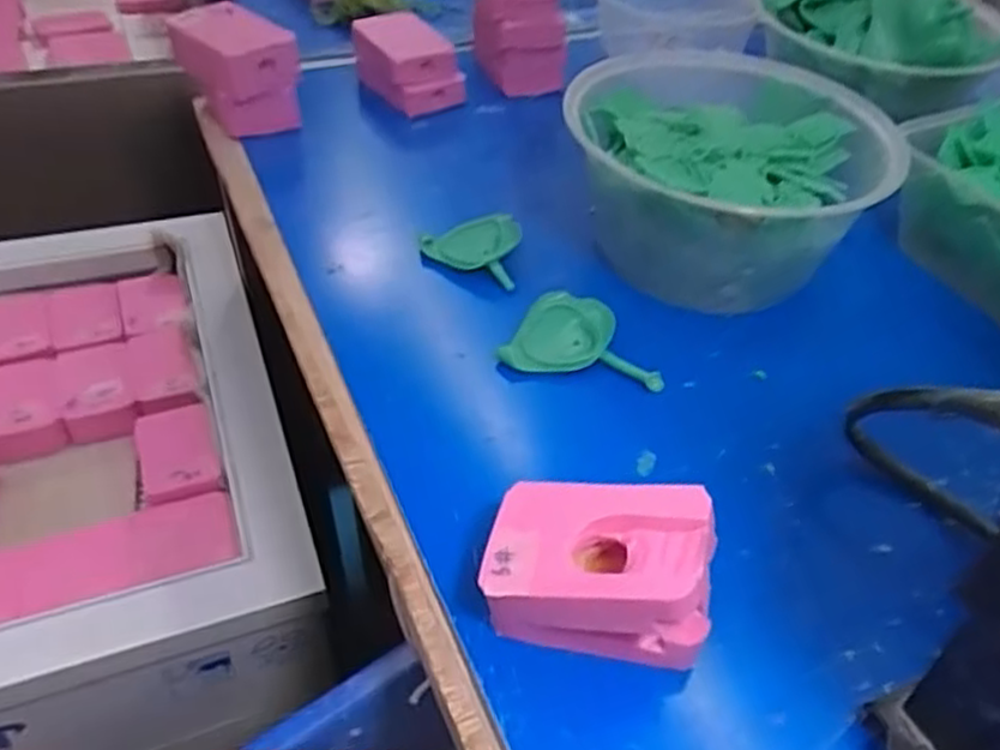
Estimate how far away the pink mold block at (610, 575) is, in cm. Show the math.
Edges: (476, 580), (710, 580)
Real size ~ 7.8 cm
Size in pixels = 710 - 476 = 234 px
Focal length ~ 840 px
Distance from the camera = focal length * real size / size in pixels = 840 * 7.8 / 234 = 28.0 cm
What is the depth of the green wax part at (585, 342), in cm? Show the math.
Edges: (495, 356), (663, 380)
Real size ~ 7.8 cm
Size in pixels = sqrt((663 - 495)**2 + (380 - 356)**2) = 170 px
Distance from the camera = focal length * real size / size in pixels = 840 * 7.8 / 170 = 38.5 cm
